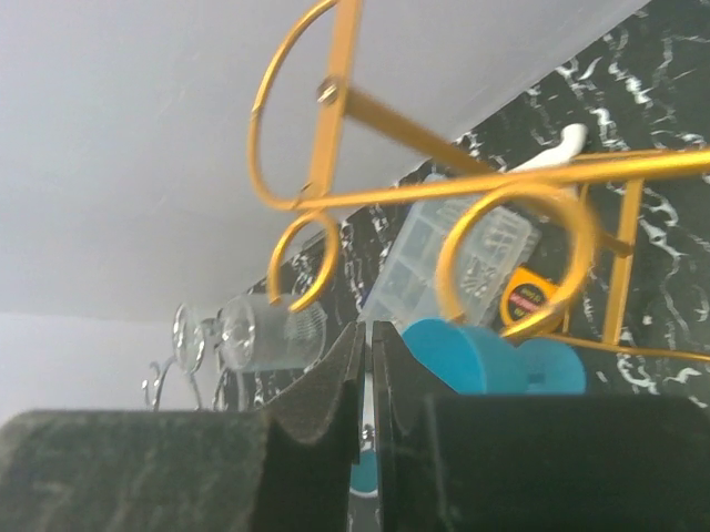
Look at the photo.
Does the point at <508, 294> sit beyond the 1000 mm mark from the camera? Answer yes or no.

No.

Depth reading at the point at <262, 166>? Measure in millimeters. Number only.

541

How far is the point at <493, 32> from where the picture was taken? Measure in millimeters. Number only.

426

i need the depth for the point at <271, 305>
Measure in millimeters. Number only.

413

For this photo, is the point at <569, 110> or the point at <17, 239> closer to the camera?

point at <569, 110>

How far back from the lens is the point at <162, 161>? Measure in millimeters. Number only.

512

